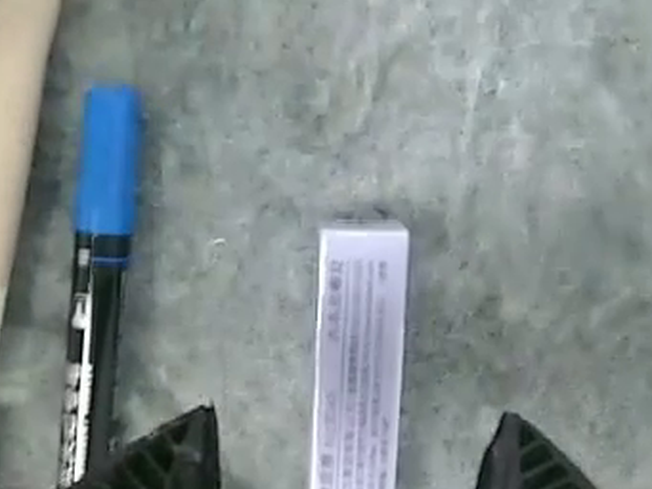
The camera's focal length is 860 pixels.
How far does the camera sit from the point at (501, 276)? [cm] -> 16.2 cm.
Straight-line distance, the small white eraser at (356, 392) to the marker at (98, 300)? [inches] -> 1.9 in.
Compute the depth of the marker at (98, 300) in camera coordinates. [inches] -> 6.0 in.
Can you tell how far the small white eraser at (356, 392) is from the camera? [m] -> 0.152 m.
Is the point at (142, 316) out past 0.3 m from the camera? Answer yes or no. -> No.
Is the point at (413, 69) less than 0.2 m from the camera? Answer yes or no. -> Yes.
